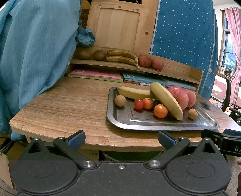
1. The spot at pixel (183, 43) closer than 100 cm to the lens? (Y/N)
Y
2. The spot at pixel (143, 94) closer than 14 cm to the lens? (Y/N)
N
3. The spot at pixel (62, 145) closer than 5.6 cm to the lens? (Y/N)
N
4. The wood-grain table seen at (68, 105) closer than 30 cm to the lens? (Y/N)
Y
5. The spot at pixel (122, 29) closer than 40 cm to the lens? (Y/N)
N
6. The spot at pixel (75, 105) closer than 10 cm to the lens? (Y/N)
N
